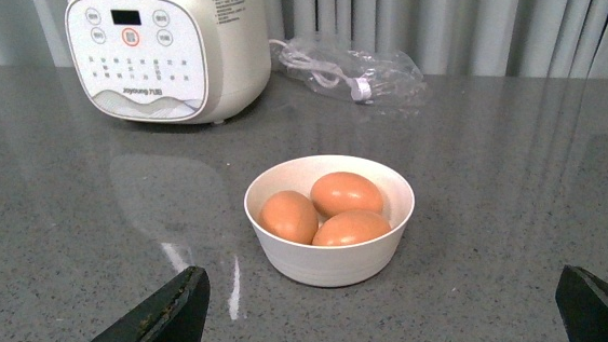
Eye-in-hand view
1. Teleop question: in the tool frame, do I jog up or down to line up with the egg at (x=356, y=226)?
Down.
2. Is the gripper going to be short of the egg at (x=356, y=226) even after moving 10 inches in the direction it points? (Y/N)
N.
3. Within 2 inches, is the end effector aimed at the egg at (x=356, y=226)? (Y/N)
N.
